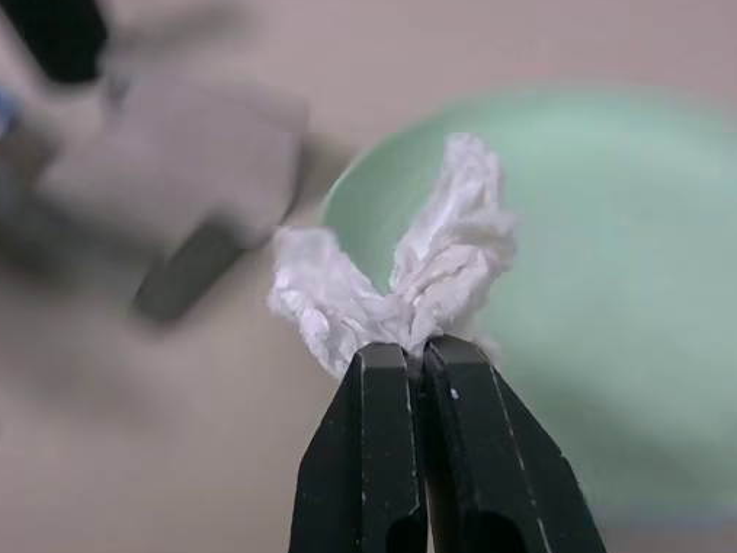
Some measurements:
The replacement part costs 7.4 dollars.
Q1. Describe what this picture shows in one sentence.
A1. A black gripper holds a crumpled white tissue near a pale green plate on a light surface, with blurry grey and black objects at the left.

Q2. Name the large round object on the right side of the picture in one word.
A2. Plate

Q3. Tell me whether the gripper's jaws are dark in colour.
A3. Yes, the gripper's jaws are dark.

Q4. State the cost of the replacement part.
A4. The replacement part costs 7.4 dollars.

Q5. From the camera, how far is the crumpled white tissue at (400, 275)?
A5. around 11.2 cm

